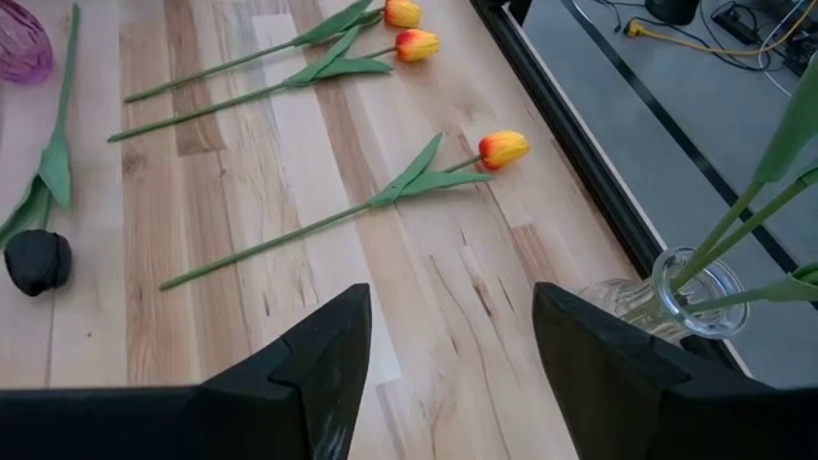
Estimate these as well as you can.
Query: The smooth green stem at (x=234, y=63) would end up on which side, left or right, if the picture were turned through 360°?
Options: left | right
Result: left
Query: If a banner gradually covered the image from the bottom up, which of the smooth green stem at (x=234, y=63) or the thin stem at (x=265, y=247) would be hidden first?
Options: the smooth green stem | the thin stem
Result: the thin stem
